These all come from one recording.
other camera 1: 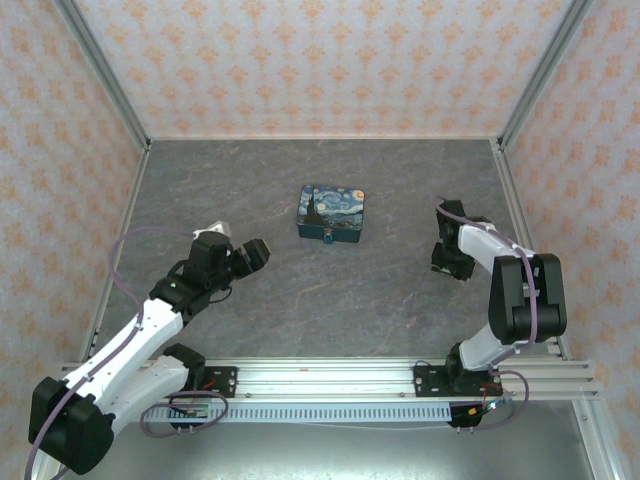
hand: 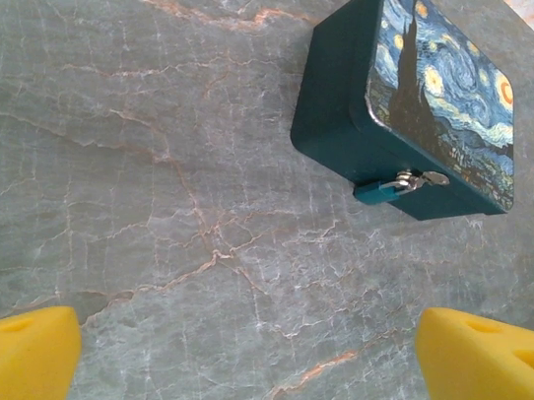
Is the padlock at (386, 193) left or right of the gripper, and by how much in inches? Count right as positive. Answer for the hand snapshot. 4.2
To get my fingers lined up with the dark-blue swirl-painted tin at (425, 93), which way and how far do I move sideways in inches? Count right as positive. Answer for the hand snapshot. 4.7
